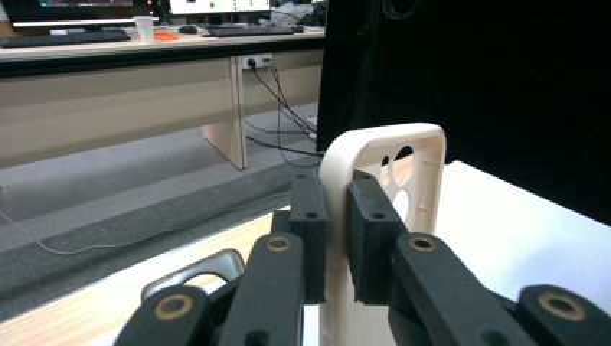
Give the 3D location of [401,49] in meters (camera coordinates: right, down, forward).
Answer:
(0.407, -0.522, 1.318)

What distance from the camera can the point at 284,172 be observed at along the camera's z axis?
6.117ft

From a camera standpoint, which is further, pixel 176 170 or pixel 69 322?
pixel 176 170

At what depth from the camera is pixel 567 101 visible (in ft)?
2.984

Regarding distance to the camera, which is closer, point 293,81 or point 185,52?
point 185,52

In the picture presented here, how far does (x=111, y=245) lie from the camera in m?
1.339

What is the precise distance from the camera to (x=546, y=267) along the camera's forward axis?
1.390ft

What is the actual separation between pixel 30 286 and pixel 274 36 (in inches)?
55.95

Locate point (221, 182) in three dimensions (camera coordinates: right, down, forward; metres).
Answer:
(-0.473, 0.052, 1.762)

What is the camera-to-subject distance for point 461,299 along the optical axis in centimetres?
5.5

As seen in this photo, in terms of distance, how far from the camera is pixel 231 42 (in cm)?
105.4

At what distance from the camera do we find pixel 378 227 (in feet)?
0.254

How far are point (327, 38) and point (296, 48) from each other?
0.630ft

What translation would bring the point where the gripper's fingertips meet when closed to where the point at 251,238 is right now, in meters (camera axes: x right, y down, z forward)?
(-0.093, 0.094, 0.372)

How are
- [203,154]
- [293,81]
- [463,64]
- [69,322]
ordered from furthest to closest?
1. [203,154]
2. [293,81]
3. [463,64]
4. [69,322]

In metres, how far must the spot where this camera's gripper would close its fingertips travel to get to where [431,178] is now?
0.093

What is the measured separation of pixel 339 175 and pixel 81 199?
1908mm

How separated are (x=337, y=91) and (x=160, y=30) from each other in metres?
0.925

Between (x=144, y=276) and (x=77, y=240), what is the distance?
124.0 cm

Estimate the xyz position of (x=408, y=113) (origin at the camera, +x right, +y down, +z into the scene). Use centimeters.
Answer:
(45.8, -26.6, 138.4)

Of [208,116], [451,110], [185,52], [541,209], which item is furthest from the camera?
[208,116]

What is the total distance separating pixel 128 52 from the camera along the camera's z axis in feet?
2.947

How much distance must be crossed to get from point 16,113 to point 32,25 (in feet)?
1.655

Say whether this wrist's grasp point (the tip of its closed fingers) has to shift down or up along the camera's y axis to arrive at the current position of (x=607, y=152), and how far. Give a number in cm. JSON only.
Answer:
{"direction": "up", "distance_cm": 6.6}

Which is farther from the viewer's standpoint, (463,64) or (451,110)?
(451,110)

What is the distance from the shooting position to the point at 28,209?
1532 mm

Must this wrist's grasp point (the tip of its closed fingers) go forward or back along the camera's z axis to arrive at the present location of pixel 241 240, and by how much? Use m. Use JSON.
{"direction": "forward", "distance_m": 0.370}
